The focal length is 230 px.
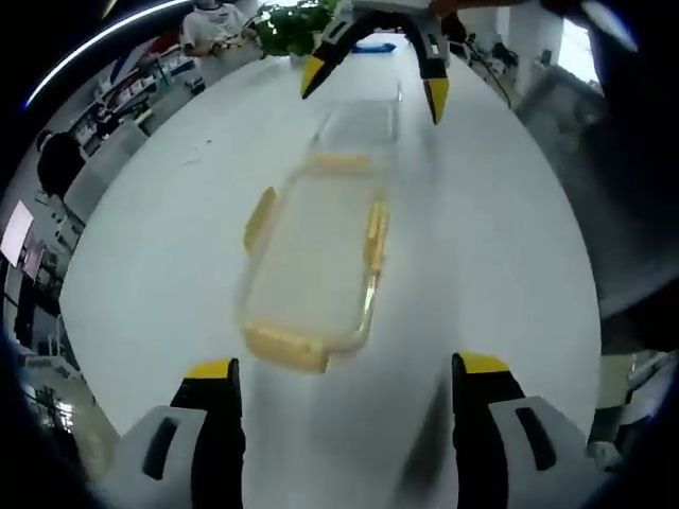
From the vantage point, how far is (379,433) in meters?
0.113

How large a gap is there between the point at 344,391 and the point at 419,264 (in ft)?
0.361

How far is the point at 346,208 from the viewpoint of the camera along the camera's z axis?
0.666 ft

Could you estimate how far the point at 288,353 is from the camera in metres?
0.143

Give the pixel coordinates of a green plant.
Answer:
[286,27]

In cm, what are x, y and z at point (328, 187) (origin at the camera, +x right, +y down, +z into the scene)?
(-1.8, -6.6, 21.8)

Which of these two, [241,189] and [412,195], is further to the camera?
[241,189]

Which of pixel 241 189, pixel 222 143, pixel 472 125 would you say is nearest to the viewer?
pixel 241 189

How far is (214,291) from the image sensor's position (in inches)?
7.02

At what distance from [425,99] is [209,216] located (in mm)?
398

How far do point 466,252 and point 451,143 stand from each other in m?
0.164

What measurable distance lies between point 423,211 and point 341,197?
79 millimetres

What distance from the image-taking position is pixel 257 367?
0.471 ft

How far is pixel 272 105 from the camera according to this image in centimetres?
37.0

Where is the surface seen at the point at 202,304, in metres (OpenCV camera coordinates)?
(-0.133, 0.047, 0.173)

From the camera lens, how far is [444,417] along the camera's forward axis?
0.112 m

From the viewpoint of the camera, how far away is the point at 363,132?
10.58 inches

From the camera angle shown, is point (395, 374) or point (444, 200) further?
point (444, 200)
